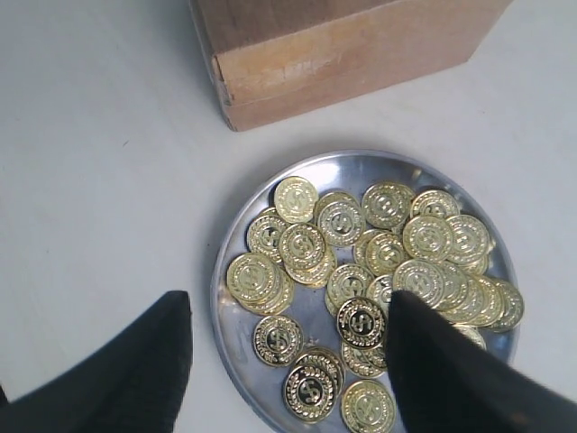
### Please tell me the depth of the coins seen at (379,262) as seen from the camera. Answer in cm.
31 centimeters

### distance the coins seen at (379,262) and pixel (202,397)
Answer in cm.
15 centimeters

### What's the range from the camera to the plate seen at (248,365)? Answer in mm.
295 millimeters

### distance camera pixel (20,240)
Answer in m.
0.33 meters

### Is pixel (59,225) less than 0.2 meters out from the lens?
no

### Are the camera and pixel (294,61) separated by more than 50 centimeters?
no

